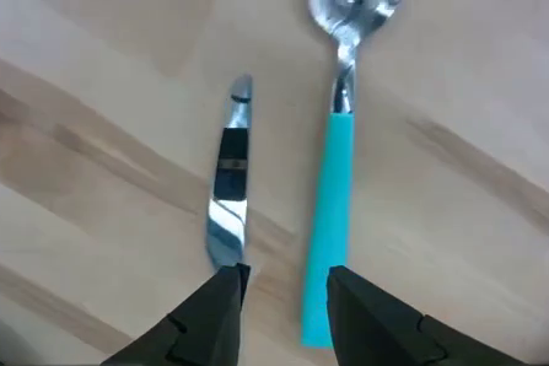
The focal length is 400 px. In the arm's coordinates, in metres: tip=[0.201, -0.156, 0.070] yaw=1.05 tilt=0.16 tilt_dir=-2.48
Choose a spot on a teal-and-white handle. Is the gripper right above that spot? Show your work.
Teal-and-white handle: at (334, 190)
Spot straight below the gripper: (303, 208)
Offset right in the picture ≈ 0.013 m
Offset up in the picture ≈ 0.012 m
Picture right, in the arm's axes = (cos(yaw), sin(yaw)) = (cos(1.05), sin(1.05)) = (0.498, 0.867)
Picture up, in the arm's axes = (-sin(yaw), cos(yaw)) = (-0.867, 0.498)
Move = offset right × picture right + offset up × picture up = 0.013 × (0.498, 0.867) + 0.012 × (-0.867, 0.498) = (-0.004, 0.017) m
Goal = tip + move = (0.201, -0.156) + (-0.004, 0.017) = (0.197, -0.139) m
Distance to move = √((-0.004)² + 0.017²) = 0.017 m
Lined up (within 0.02 m)? 0.017 < 0.02, so yes
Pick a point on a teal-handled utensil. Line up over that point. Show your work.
Teal-handled utensil: at (348, 19)
Spot straight below the gripper: (303, 208)
Offset right in the picture ≈ 0.015 m
Offset up in the picture ≈ 0.081 m
Picture right, in the arm's axes = (cos(yaw), sin(yaw)) = (cos(1.05), sin(1.05)) = (0.498, 0.867)
Picture up, in the arm's axes = (-sin(yaw), cos(yaw)) = (-0.867, 0.498)
Move = offset right × picture right + offset up × picture up = 0.015 × (0.498, 0.867) + 0.081 × (-0.867, 0.498) = (-0.063, 0.053) m
Goal = tip + move = (0.201, -0.156) + (-0.063, 0.053) = (0.138, -0.103) m
Distance to move = √((-0.063)² + 0.053²) = 0.082 m
Lined up before the move (within 0.02 m)? 0.082 ≥ 0.02, so no
